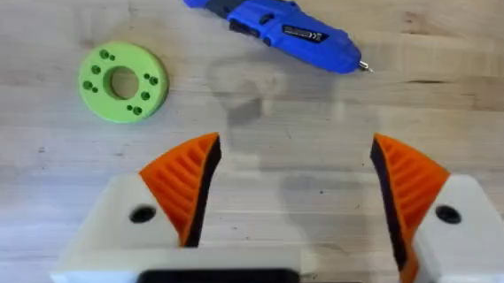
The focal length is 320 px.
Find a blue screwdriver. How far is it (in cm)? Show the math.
Position in the image: (275, 24)
Edge pixels: (270, 46), (291, 1)
Apparent size = √((291 − 270)² + (46 − 1)²) = 50 px
Physical size ≈ 5.6 cm
Distance = focal length × physical size ÷ apparent size = 320 × 5.6 ÷ 50 = 35.8 cm
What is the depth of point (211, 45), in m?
0.386
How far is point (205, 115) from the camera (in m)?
0.396
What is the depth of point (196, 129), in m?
0.397
